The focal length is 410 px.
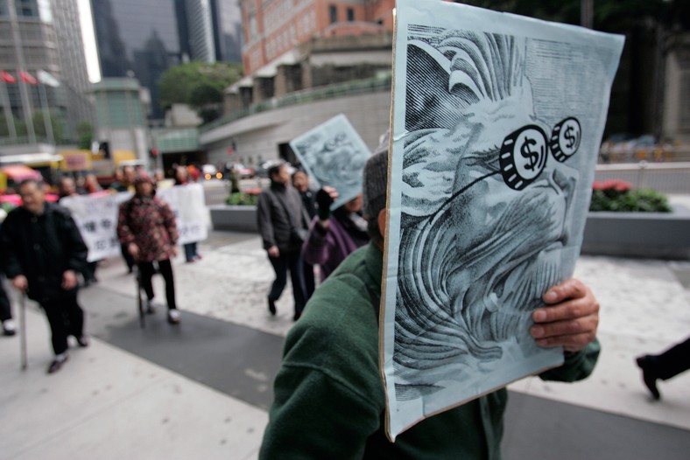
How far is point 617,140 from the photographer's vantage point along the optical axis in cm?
3306

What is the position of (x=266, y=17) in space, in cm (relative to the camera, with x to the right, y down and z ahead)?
(-1216, -3295, 6375)

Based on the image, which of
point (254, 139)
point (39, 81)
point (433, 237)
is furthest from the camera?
point (39, 81)

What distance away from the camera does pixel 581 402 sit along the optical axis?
123 inches

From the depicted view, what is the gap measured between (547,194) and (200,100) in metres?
76.2

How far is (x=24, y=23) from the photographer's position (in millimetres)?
71125

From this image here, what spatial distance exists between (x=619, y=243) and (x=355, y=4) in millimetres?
54960

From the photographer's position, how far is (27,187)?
156 inches

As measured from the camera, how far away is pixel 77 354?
14.7 ft

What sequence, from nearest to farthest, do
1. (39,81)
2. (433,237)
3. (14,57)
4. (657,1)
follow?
(433,237)
(657,1)
(39,81)
(14,57)

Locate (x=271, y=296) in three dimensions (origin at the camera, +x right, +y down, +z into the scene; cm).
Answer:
(-92, 83, 516)

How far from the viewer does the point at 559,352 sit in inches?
42.8

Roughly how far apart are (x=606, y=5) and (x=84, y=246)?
39.2 metres

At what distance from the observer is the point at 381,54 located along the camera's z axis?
144 ft

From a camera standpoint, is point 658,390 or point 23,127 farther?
point 23,127

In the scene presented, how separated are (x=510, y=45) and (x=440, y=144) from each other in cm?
25

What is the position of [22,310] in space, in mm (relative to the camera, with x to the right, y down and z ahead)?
(-3458, 859, 4402)

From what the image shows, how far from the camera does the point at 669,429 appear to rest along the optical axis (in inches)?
108

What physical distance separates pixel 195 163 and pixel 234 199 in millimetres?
64387

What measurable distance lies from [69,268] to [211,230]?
809 cm

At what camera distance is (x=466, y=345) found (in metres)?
0.84

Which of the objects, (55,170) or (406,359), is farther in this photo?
(55,170)
